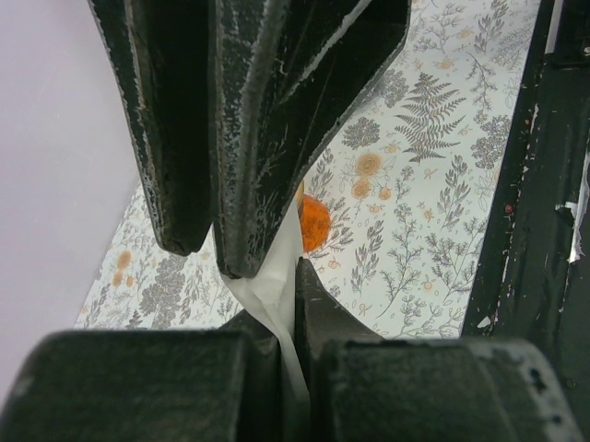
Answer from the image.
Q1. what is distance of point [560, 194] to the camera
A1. 41.6cm

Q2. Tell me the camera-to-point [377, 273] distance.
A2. 48.9cm

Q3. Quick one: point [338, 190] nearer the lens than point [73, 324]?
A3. yes

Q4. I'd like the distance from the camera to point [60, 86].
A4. 65.7cm

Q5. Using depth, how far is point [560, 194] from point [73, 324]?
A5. 88.0cm

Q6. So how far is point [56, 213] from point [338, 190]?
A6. 54.2cm

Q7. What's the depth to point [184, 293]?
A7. 63.5cm

